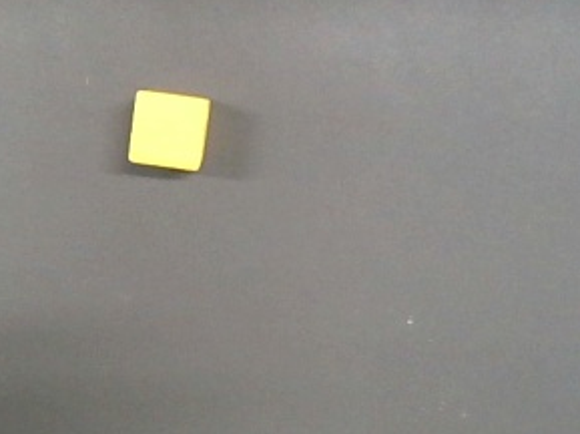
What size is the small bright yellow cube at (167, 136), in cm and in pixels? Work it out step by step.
Actual size ≈ 5.1 cm
Edge pixels: (163, 168), (174, 94)
Apparent size = √((174 − 163)² + (168 − 94)²) = 75 px
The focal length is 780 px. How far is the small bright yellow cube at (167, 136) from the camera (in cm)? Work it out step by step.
Depth = focal length × actual size ÷ apparent size = 780 × 5.1 ÷ 75 = 53.0 cm
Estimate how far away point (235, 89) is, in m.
0.58
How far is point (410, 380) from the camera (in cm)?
60.1
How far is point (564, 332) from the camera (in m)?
0.59
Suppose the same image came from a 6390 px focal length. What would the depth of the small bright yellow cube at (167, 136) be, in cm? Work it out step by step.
Depth = focal length × actual size ÷ apparent size = 6390 × 5.1 ÷ 75 = 434.5 cm
